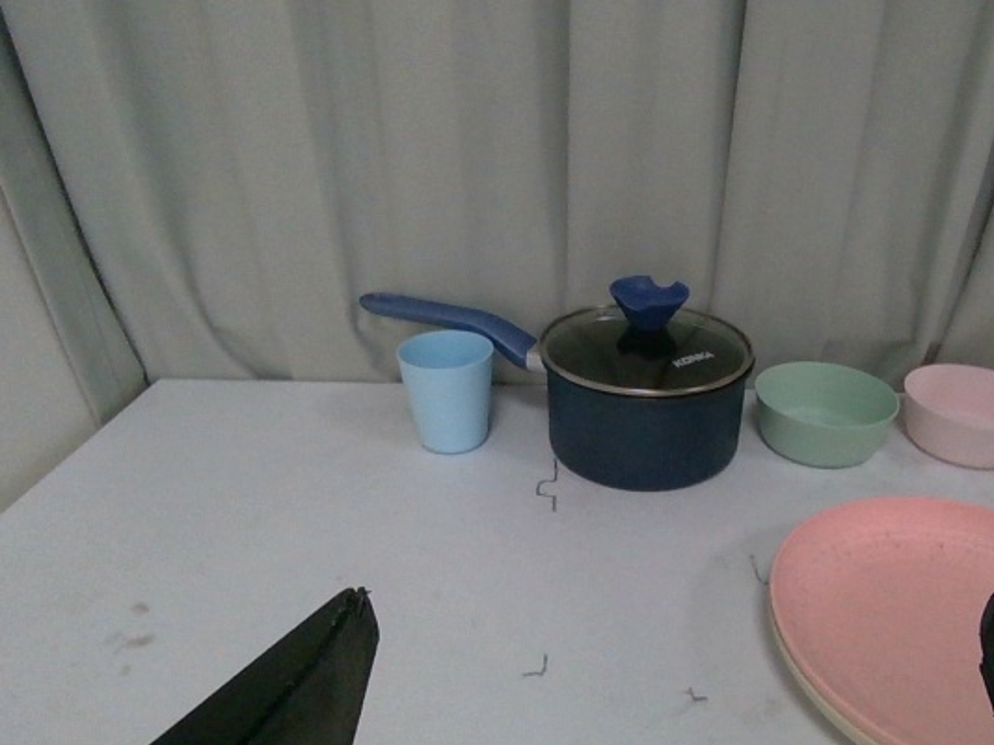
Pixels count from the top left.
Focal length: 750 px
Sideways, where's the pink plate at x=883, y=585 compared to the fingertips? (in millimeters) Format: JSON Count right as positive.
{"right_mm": 178}
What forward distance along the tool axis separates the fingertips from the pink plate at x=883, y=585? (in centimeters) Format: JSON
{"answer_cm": 29}
